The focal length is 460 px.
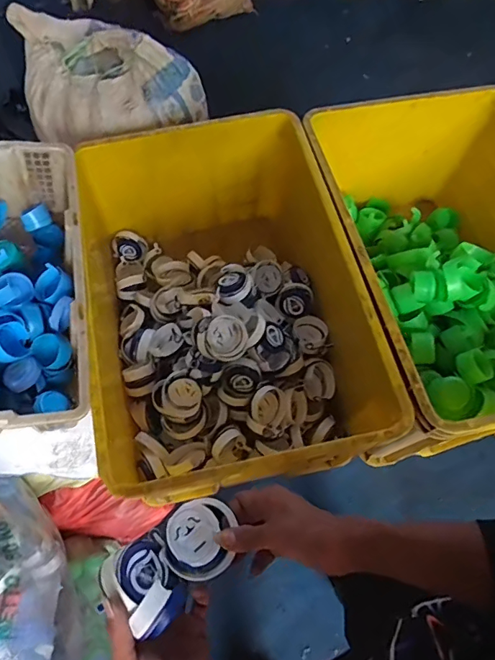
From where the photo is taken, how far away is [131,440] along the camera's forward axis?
0.762 meters

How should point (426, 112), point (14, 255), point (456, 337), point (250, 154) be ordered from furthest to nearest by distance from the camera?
point (426, 112) → point (250, 154) → point (456, 337) → point (14, 255)

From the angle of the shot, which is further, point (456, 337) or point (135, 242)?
point (135, 242)

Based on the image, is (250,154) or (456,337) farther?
(250,154)

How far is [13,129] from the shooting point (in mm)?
1486

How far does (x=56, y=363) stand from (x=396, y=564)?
0.541 meters

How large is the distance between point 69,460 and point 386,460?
58.9 cm

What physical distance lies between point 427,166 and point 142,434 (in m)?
0.893

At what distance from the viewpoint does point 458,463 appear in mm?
1387

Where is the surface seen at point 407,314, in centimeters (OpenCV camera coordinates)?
(29.3, -3.0, 88.6)

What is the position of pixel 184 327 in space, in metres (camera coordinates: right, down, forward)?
(-0.121, -0.005, 0.854)

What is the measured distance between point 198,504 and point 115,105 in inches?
29.69

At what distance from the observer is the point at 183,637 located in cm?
43.7

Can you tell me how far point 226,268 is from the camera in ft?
2.840

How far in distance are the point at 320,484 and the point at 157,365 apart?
2.635 ft

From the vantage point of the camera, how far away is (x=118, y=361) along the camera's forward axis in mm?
811

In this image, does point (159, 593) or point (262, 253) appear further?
point (262, 253)

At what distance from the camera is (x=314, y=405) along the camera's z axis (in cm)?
86.2

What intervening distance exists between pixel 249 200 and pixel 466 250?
1.520 ft

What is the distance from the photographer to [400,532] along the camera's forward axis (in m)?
0.429

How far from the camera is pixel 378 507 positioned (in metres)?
1.400

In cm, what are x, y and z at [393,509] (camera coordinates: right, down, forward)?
(41.6, 52.1, 138.9)

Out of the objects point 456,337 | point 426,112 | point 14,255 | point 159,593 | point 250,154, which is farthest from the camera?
point 426,112
